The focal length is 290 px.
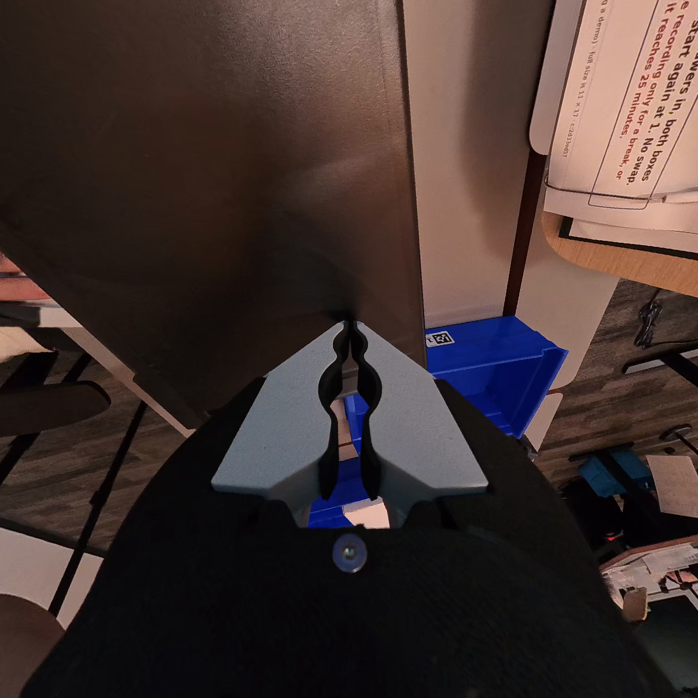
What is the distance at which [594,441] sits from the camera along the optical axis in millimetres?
2537

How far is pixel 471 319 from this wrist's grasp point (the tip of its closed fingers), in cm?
35.4

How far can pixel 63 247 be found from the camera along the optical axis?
0.362ft

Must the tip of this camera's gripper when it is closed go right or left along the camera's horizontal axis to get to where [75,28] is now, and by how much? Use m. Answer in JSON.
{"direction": "left", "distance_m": 0.072}

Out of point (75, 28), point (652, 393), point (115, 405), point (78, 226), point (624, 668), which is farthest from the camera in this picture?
point (652, 393)

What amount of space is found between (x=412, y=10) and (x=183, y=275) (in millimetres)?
285

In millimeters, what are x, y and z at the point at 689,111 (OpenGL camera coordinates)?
(197, 138, -169)

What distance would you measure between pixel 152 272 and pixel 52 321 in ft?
0.608

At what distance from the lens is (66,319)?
0.767 ft

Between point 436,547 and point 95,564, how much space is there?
3.663 meters

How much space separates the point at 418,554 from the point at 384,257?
0.114 metres

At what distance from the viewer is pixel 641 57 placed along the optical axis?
0.549 feet

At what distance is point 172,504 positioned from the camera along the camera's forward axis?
0.060 meters

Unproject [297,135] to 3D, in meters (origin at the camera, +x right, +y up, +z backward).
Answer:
(-0.017, 0.072, -0.099)

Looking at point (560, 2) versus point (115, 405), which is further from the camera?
point (115, 405)

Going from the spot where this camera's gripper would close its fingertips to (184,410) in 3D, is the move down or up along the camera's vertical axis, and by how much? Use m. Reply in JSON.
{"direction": "down", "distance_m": 0.052}

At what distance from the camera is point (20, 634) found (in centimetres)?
23.3

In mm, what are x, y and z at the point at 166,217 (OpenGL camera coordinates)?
(-68, 49, -109)

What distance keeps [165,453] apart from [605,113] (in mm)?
2204

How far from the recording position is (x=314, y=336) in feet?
0.512

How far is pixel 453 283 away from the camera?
0.404 meters

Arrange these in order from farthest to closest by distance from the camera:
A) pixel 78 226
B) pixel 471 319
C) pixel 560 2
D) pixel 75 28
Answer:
pixel 471 319
pixel 560 2
pixel 78 226
pixel 75 28

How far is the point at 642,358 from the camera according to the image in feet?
6.028

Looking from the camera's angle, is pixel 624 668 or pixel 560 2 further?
pixel 560 2

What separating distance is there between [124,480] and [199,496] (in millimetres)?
2488

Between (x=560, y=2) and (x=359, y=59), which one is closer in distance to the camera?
(x=359, y=59)

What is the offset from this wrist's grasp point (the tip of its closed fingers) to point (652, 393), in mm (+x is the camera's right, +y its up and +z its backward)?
(2211, -337, -1984)
